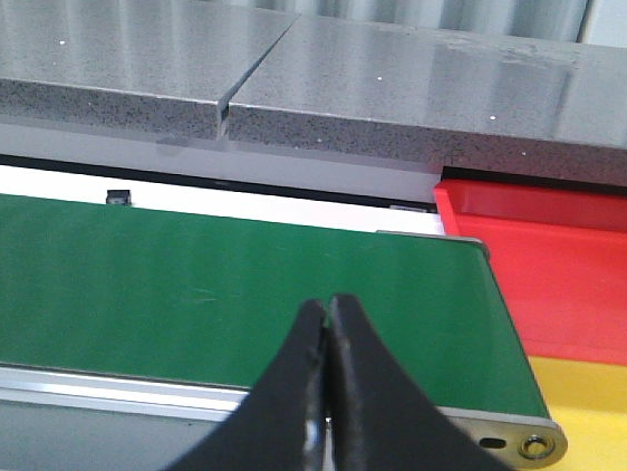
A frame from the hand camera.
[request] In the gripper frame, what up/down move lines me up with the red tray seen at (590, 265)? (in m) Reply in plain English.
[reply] The TCP, moving up or down in gripper coordinates to center on the red tray seen at (590, 265), needs to go 0.165 m down.
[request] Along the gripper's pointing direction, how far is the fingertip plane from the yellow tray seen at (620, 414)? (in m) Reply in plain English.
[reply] The axial distance from the jaws to the yellow tray seen at (620, 414) is 0.173 m.
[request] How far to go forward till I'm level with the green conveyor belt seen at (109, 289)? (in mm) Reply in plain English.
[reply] The forward distance from the fingertips along the gripper's pointing direction to the green conveyor belt seen at (109, 289) is 162 mm.
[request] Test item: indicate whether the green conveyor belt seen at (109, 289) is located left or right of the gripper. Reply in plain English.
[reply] From the hand's current position, the green conveyor belt seen at (109, 289) is to the left.
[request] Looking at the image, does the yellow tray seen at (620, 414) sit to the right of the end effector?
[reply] Yes.
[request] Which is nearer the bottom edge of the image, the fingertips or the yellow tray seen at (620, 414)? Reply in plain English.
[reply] The yellow tray seen at (620, 414) is closer to the bottom edge than the fingertips.
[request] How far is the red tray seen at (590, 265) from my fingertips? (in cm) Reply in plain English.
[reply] The red tray seen at (590, 265) lies roughly 44.6 cm from the fingertips.
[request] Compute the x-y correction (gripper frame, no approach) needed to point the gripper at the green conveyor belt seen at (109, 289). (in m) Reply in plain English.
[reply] To center the green conveyor belt seen at (109, 289) on the tool axis, the gripper moves 0.121 m left and 0.084 m down.
